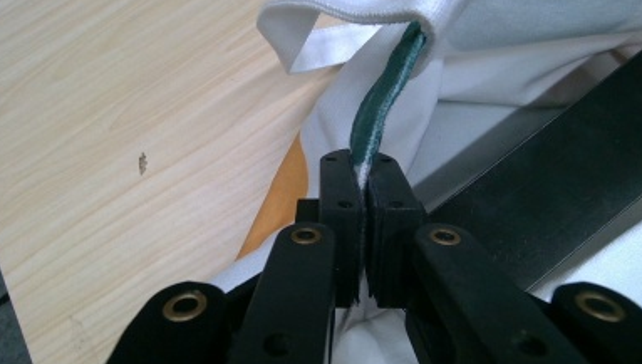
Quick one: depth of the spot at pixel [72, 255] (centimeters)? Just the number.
23.9

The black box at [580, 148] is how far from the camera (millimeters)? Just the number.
157

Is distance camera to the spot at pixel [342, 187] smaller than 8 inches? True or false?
true

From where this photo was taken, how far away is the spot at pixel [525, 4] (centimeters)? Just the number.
17.7

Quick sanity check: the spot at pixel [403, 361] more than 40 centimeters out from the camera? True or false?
false

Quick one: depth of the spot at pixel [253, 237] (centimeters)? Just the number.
22.5

